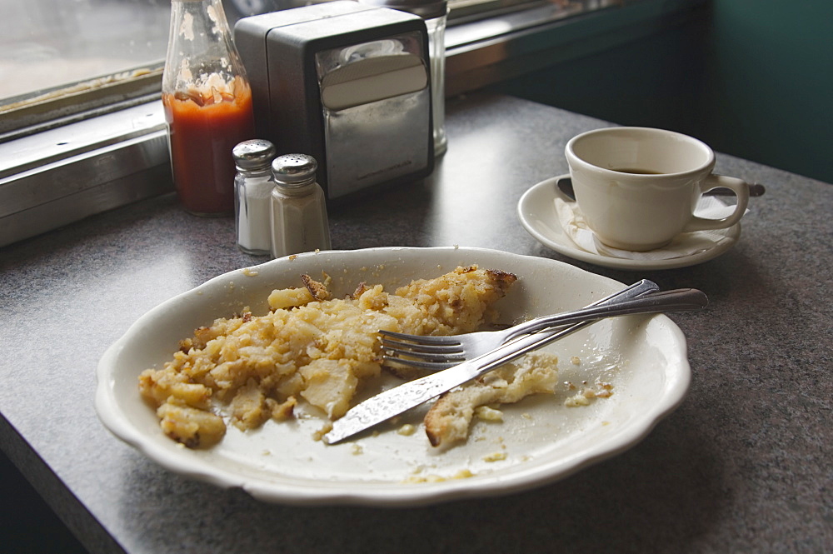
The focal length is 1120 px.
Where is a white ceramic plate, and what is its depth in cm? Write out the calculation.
Pixel: (391, 451)
Endpoints: (99, 401), (686, 381)
Apparent size = sqrt((686 - 99)^2 + (401 - 381)^2) = 587 px
True size ≈ 29.8 cm
Distance from the camera = focal length * true size / apparent size = 1120 * 29.8 / 587 = 56.9 cm
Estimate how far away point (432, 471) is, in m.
0.548
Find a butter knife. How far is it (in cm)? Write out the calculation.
Pixel: (456, 374)
Endpoints: (324, 436), (654, 284)
Apparent size = sqrt((654 - 324)^2 + (436 - 284)^2) = 363 px
True size ≈ 18.9 cm
Distance from the camera = focal length * true size / apparent size = 1120 * 18.9 / 363 = 58.3 cm
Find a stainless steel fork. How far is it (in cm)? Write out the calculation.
Pixel: (566, 320)
Endpoints: (384, 357), (701, 292)
Apparent size = sqrt((701 - 384)^2 + (357 - 292)^2) = 324 px
True size ≈ 17.7 cm
Distance from the camera = focal length * true size / apparent size = 1120 * 17.7 / 324 = 61.2 cm
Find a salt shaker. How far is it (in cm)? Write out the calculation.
Pixel: (253, 195)
Endpoints: (253, 139), (254, 255)
Apparent size = sqrt((254 - 253)^2 + (255 - 139)^2) = 116 px
True size ≈ 7.6 cm
Distance from the camera = focal length * true size / apparent size = 1120 * 7.6 / 116 = 73.4 cm
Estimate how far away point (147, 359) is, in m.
0.597
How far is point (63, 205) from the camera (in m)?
0.787
